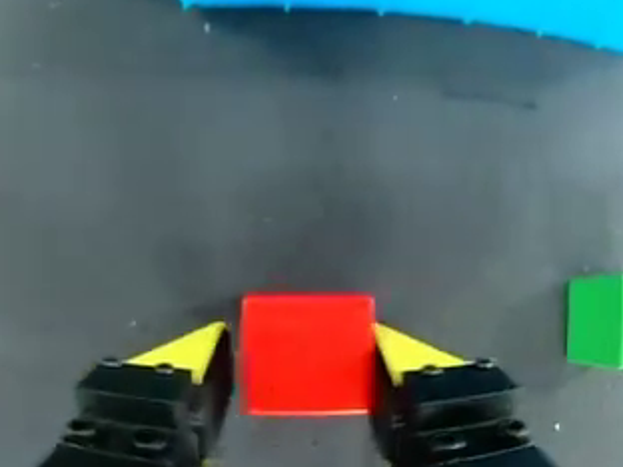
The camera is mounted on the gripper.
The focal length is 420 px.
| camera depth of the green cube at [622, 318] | 10 centimetres |
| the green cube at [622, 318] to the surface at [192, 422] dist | 12 centimetres |
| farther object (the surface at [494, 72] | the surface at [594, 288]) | the surface at [494, 72] |
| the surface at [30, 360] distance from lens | 11 centimetres |
